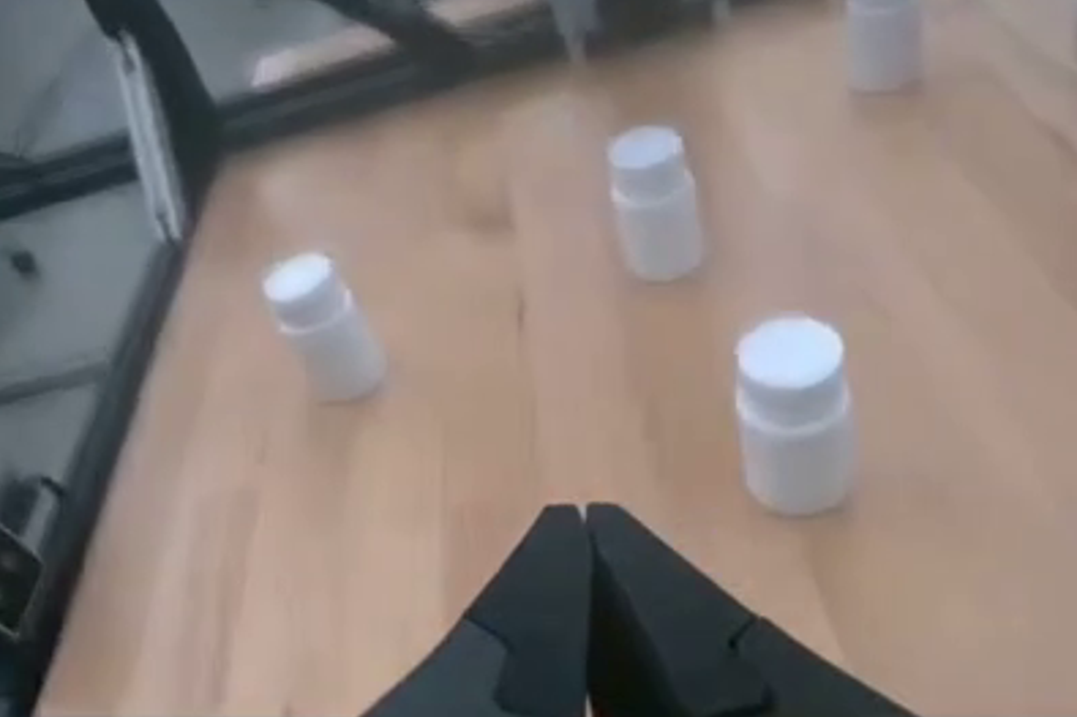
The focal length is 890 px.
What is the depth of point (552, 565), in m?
0.086
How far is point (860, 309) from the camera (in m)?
0.407
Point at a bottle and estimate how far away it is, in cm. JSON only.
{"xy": [792, 393], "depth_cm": 29.9}
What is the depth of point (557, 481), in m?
0.386
